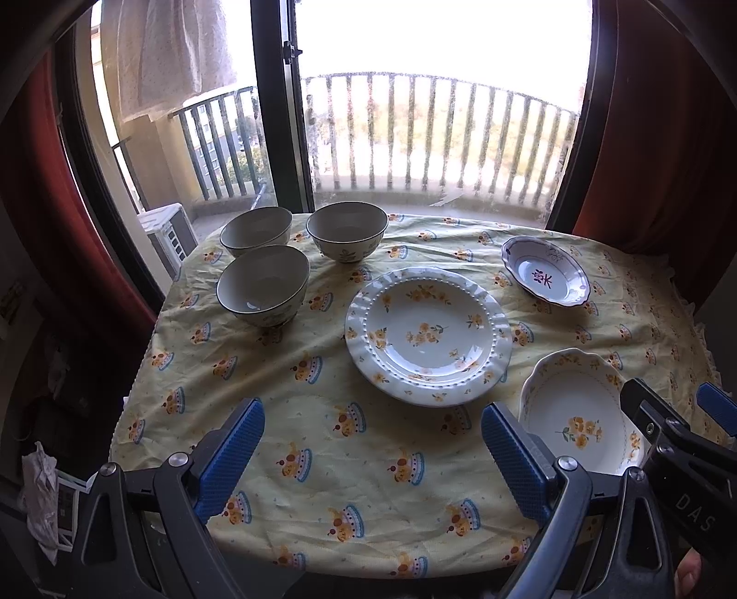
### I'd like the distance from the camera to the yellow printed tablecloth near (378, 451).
Roughly 274 millimetres from the viewpoint.

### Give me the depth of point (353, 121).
569 millimetres, roughly.

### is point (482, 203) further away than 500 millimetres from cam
Yep

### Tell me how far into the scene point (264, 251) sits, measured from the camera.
That's 374 millimetres.

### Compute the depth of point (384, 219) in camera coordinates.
It's 425 millimetres away.

